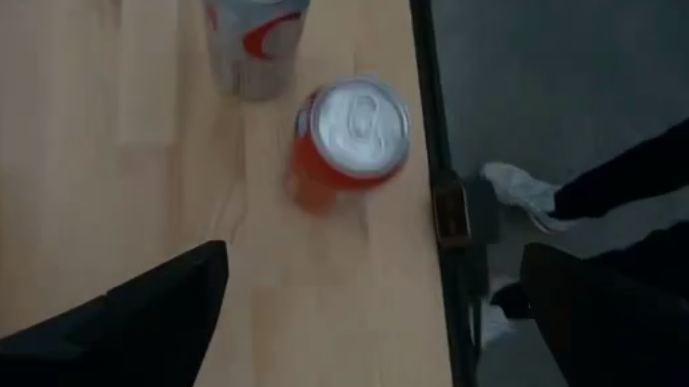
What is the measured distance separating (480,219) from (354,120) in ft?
0.446

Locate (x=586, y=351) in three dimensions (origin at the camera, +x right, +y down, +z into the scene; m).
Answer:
(0.047, 0.031, 0.084)

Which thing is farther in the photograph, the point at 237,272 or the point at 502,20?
the point at 502,20

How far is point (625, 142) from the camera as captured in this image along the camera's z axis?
55.11 inches

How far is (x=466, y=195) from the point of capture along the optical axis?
1.033 feet

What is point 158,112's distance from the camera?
12.84 inches

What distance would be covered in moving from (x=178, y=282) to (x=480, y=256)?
0.900 feet

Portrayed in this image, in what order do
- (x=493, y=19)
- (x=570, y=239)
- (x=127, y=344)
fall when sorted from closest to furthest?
1. (x=127, y=344)
2. (x=570, y=239)
3. (x=493, y=19)

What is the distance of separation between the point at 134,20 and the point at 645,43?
68.40 inches

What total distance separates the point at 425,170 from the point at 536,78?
46.81 inches

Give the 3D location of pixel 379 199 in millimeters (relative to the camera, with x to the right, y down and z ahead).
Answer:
(28, 5, 353)

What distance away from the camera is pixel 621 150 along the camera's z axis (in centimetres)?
139.0

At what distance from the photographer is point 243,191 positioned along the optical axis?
12.98 inches

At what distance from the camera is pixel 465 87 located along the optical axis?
130.6cm

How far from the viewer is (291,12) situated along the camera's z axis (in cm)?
24.2

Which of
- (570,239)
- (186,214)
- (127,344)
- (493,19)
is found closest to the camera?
(127,344)

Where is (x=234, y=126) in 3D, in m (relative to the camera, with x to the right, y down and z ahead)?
(-0.087, -0.053, 0.337)

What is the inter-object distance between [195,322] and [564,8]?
5.602 ft

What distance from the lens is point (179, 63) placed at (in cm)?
33.7

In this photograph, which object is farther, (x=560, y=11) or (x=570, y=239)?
(x=560, y=11)

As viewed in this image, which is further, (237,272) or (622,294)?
(237,272)

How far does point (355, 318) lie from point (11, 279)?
23.9 cm

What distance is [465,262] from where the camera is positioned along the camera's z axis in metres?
0.329
